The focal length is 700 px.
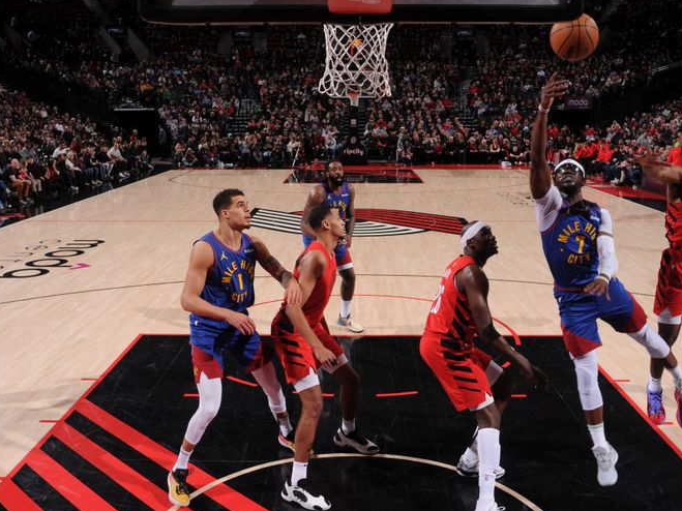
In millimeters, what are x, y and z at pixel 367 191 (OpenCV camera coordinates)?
(666, -1576, 17413)

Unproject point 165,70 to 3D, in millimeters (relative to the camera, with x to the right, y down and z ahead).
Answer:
(-7565, -7941, 30239)

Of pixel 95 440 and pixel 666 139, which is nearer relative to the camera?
pixel 95 440

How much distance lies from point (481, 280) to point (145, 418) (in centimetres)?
271

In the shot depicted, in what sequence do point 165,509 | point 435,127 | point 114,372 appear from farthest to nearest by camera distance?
point 435,127 → point 114,372 → point 165,509

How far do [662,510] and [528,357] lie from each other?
7.91 feet

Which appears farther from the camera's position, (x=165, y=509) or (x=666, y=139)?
(x=666, y=139)

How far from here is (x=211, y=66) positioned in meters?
31.0

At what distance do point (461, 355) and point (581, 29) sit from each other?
10.9 ft

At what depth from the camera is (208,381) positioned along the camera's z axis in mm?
3924

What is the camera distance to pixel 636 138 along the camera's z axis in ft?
71.0

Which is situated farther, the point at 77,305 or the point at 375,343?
the point at 77,305

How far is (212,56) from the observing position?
3251 cm

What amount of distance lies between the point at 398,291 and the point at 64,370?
157 inches

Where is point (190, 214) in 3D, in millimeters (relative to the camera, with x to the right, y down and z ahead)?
(-3059, -833, 14307)

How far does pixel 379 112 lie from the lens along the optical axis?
26.6 metres

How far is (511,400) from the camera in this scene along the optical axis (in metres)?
5.31

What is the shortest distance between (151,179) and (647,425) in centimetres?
1831

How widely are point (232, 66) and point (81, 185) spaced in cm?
1447

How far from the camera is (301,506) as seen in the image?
12.7 ft

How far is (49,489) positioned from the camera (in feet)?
13.4

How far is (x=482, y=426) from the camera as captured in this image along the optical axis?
3.73m

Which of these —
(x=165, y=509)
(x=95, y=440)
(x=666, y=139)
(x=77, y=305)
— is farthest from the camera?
(x=666, y=139)
